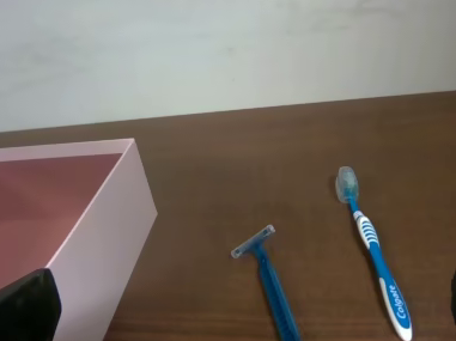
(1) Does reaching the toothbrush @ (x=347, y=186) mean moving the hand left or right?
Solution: It's right for the toothbrush @ (x=347, y=186).
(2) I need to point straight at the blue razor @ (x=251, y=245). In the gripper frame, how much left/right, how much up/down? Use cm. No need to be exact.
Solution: The alignment correction needed for the blue razor @ (x=251, y=245) in the tool frame is 1 centimetre to the right and 15 centimetres down.
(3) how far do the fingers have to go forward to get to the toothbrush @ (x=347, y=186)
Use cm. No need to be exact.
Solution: Approx. 26 centimetres.
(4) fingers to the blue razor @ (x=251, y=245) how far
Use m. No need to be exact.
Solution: Distance is 0.26 metres.
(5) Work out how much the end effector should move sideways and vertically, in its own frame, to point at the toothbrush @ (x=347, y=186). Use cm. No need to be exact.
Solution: Go 10 centimetres to the right and 12 centimetres down.
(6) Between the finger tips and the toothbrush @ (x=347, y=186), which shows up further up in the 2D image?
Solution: In the 2D image, the toothbrush @ (x=347, y=186) appears further up.
